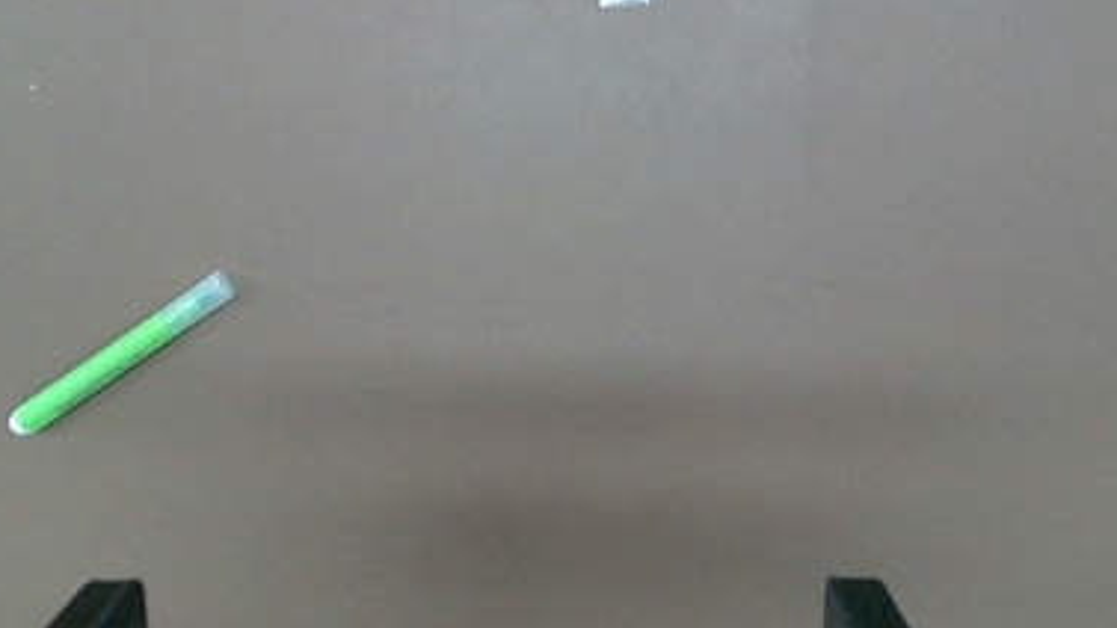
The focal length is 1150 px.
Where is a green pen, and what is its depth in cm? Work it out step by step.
Pixel: (211, 291)
Edge pixels: (12, 430), (229, 281)
Size in the image = sqrt((229 - 12)^2 + (430 - 281)^2) = 263 px
True size ≈ 13.4 cm
Depth = focal length * true size / size in the image = 1150 * 13.4 / 263 = 58.6 cm
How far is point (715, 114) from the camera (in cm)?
54.7
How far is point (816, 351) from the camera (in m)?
0.551
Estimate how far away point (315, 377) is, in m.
0.564
